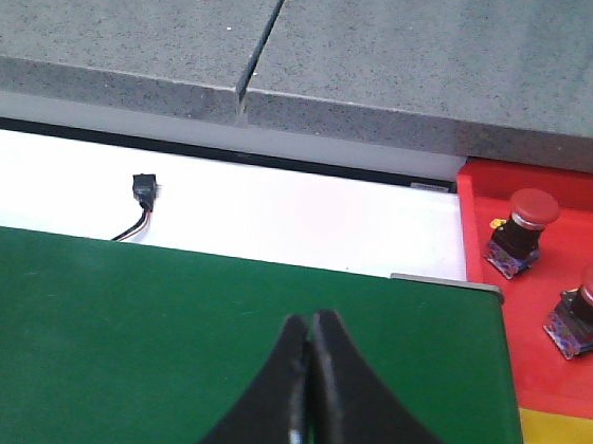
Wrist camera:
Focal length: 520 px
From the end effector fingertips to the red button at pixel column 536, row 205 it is 13.6 inches.
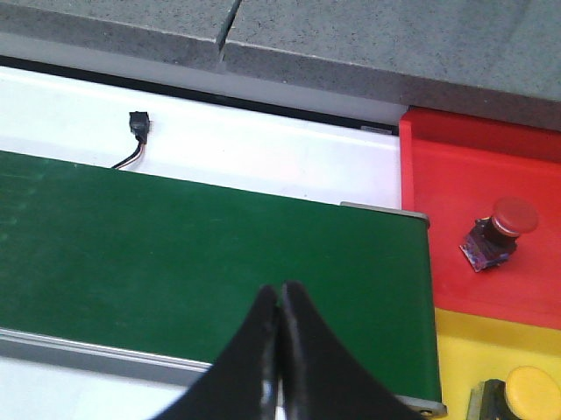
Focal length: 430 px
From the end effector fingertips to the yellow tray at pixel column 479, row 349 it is 12.9 inches.
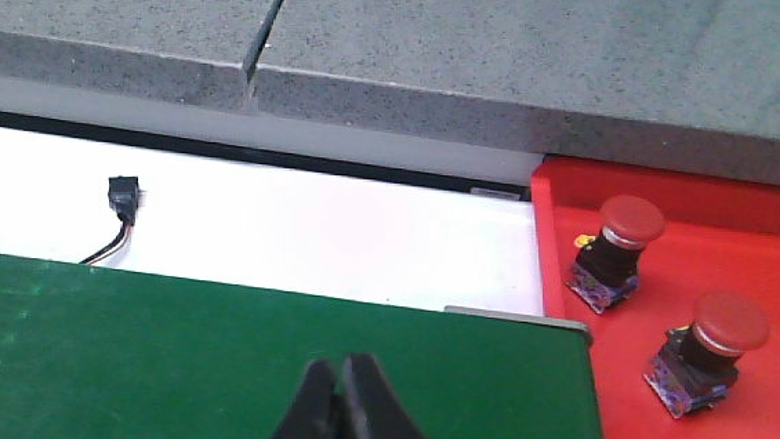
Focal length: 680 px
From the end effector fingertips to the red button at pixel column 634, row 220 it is 13.5 inches.
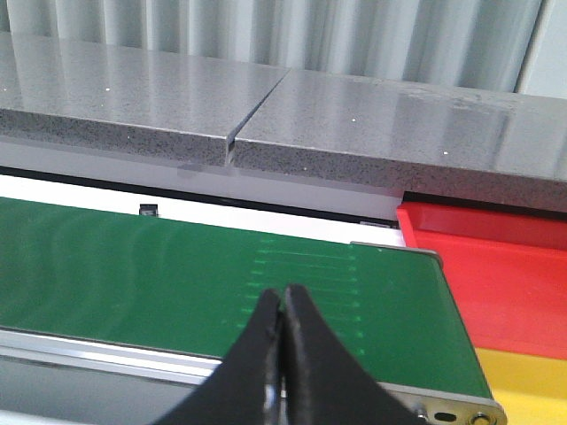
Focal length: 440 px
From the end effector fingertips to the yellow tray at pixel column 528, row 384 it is 11.7 inches.
